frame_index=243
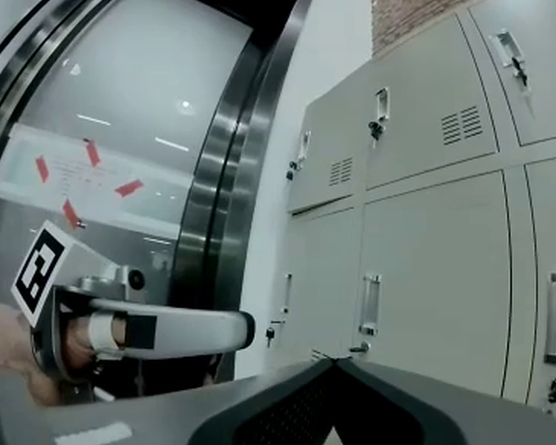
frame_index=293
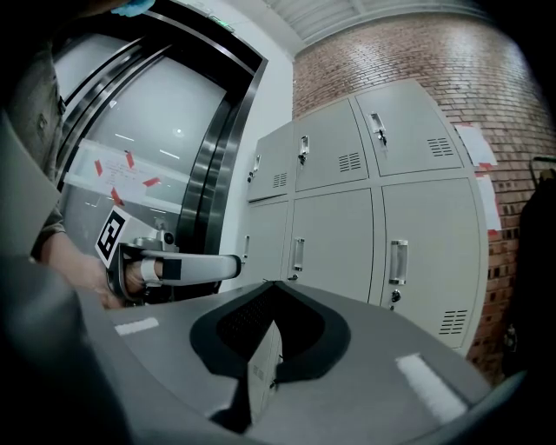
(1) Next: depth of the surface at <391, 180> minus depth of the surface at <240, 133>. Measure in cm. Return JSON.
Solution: {"estimate_cm": -43.6}
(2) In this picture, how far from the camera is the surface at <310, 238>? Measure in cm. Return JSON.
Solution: {"estimate_cm": 42.7}
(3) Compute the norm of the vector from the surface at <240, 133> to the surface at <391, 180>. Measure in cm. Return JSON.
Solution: {"estimate_cm": 82.3}
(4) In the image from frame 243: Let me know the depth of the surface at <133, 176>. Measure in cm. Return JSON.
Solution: {"estimate_cm": 78.2}
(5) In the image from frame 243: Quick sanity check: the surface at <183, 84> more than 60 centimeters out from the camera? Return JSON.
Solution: {"estimate": true}
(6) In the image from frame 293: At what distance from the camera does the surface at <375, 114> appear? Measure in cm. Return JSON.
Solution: {"estimate_cm": 33.3}
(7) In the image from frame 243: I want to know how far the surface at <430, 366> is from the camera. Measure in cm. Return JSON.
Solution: {"estimate_cm": 23.9}
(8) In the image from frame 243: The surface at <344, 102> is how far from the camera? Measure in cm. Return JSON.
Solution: {"estimate_cm": 63.9}
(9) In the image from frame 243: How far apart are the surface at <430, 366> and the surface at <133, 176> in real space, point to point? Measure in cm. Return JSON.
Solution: {"estimate_cm": 97.0}
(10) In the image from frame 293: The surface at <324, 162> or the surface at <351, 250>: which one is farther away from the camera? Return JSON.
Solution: {"estimate": "surface at <324, 162>"}
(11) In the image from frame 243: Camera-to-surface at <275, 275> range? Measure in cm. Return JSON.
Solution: {"estimate_cm": 71.9}
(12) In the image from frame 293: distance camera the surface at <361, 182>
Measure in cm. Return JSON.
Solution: {"estimate_cm": 34.9}
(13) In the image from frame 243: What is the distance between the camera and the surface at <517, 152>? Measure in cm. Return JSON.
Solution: {"estimate_cm": 20.6}
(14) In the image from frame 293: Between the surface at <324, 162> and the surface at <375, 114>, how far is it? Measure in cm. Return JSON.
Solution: {"estimate_cm": 27.7}
